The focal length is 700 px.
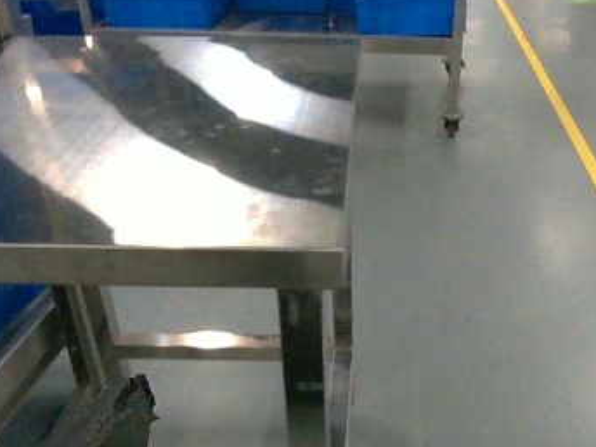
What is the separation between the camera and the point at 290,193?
625mm

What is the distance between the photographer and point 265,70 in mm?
964

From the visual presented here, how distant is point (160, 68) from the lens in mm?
984

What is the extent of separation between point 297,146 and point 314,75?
0.245 m

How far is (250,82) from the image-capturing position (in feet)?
3.014

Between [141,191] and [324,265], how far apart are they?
0.654ft

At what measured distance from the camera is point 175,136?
76.2cm

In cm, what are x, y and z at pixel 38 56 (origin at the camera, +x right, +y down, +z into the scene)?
(-36.9, -24.0, 104.3)

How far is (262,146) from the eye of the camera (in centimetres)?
72.3

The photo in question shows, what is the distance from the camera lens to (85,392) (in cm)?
144.4

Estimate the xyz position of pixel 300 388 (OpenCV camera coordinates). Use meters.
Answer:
(0.003, 0.145, 0.609)

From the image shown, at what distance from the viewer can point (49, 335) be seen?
4.473 feet

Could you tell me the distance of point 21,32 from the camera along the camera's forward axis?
3.757ft

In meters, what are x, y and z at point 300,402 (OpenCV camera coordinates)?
(0.003, 0.159, 0.618)
